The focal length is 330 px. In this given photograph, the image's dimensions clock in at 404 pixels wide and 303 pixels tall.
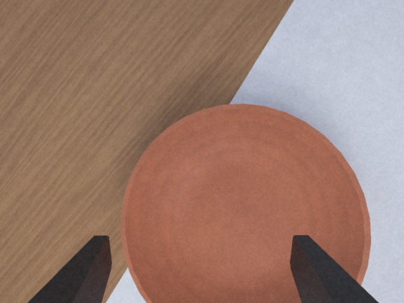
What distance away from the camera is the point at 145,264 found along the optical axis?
0.204 m

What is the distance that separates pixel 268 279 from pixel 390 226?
0.079 m

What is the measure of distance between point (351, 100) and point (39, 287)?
0.836 feet

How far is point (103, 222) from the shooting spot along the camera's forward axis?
236 mm

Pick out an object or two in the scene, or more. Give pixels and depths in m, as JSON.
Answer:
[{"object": "bowl", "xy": [238, 212], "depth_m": 0.212}]

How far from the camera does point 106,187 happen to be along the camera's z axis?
0.238m

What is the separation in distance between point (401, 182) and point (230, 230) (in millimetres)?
106

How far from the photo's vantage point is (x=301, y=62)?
8.45 inches

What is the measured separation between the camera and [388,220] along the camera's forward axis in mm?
197

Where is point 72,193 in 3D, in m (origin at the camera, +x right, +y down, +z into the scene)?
(-0.097, 0.031, 0.244)

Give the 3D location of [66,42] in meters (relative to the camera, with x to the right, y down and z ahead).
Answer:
(-0.107, -0.086, 0.256)

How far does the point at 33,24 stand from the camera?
0.264m

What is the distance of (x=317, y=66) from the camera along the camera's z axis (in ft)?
0.696

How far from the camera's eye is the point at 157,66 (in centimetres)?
23.7
